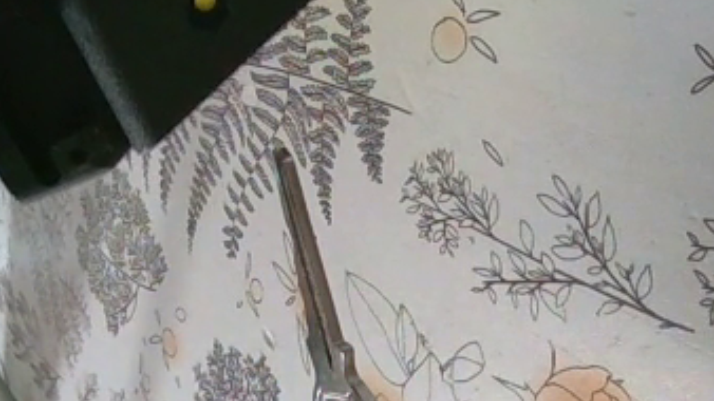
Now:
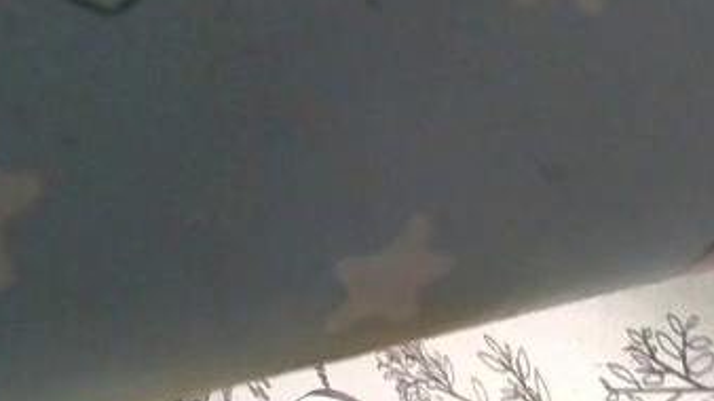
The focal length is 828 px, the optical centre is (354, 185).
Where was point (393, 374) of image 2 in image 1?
[419, 209]
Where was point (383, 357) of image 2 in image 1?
[411, 190]
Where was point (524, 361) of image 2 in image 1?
[596, 207]
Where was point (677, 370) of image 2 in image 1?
out of view
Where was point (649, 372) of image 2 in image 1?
out of view
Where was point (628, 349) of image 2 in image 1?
out of view
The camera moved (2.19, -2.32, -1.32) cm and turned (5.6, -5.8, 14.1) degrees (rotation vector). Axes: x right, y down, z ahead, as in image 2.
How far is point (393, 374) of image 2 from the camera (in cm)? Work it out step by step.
In image 1: (419, 209)
Lens distortion: small
With the camera's turn undone = (419, 209) rotated by (-5.6, 5.8, -14.1) degrees = (518, 263)
Parallax in x = 518 - 393 = 125 px
Pixels from centre = 518 - 354 = 164 px
Depth = (focal length * move right - pixels from centre * move ahead) / parallax = (828 * 2.19 - 164 * (-1.32)) / 125 = (1813.32 - (-216.48)) / 125 = 2029.8 / 125 = 16.2 cm
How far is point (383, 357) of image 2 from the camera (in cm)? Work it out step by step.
In image 1: (411, 190)
Lens distortion: small
With the camera's turn undone = (411, 190) rotated by (-5.6, 5.8, -14.1) degrees = (505, 246)
Parallax in x = 505 - 383 = 122 px
Pixels from centre = 505 - 354 = 151 px
Depth = (focal length * move right - pixels from centre * move ahead) / parallax = (828 * 2.19 - 151 * (-1.32)) / 122 = (1813.32 - (-199.32)) / 122 = 2012.64 / 122 = 16.5 cm
